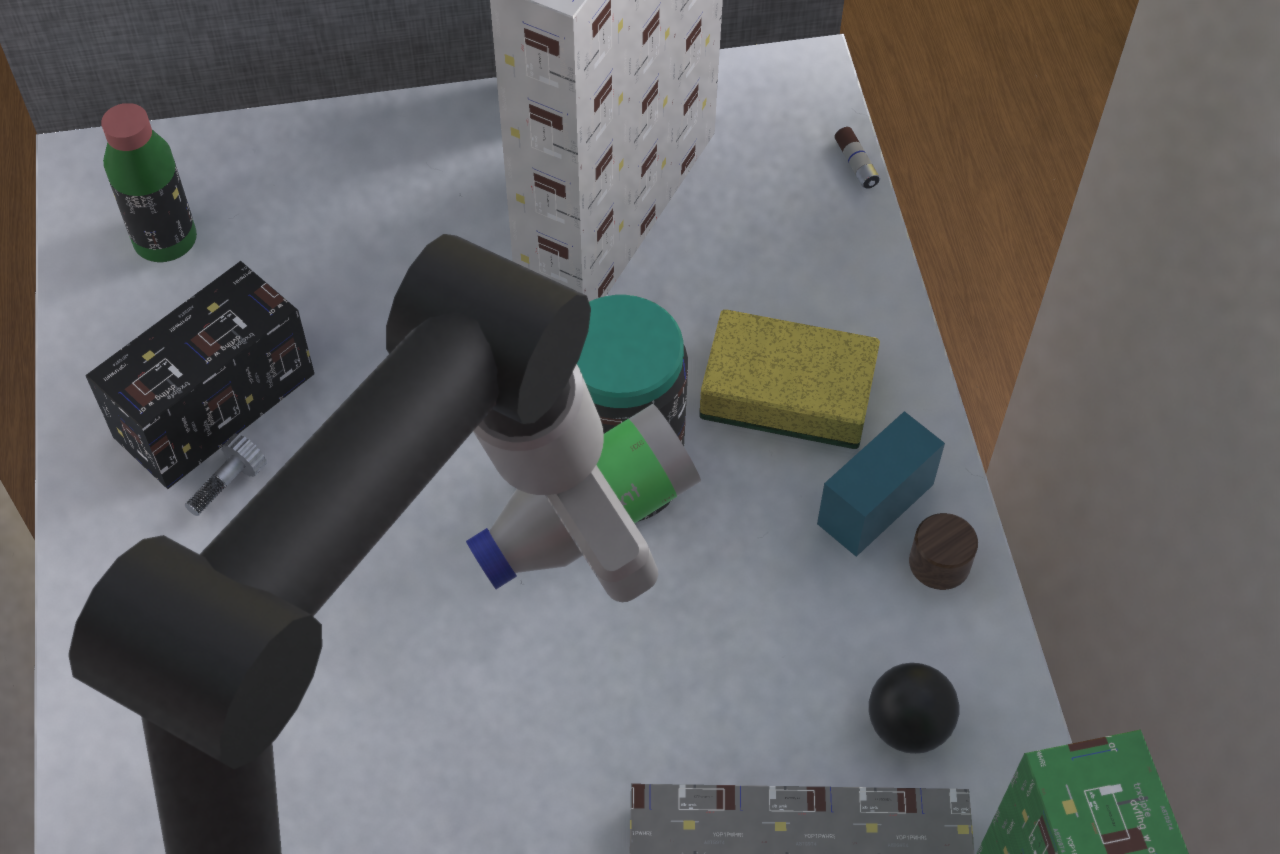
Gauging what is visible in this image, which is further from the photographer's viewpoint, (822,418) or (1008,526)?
(1008,526)

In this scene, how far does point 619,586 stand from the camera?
0.851 m

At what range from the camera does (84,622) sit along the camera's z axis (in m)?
0.598

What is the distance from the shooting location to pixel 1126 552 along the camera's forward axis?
165.9 cm

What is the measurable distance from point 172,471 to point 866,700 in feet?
1.527

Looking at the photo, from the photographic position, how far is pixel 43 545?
1163 millimetres

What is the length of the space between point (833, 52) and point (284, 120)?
16.50 inches

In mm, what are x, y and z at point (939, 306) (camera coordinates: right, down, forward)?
(372, -150, 2262)

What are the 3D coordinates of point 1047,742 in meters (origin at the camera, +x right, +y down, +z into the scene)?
(0.245, 0.190, 1.095)

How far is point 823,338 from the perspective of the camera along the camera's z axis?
1212mm

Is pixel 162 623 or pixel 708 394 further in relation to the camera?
pixel 708 394

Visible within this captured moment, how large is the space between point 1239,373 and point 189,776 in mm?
962

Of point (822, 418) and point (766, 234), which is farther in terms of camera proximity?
point (766, 234)

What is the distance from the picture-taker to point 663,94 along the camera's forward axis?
1.204m

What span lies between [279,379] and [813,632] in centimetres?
38.8

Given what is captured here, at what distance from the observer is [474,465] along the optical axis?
1.197 m

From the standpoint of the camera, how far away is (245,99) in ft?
4.629
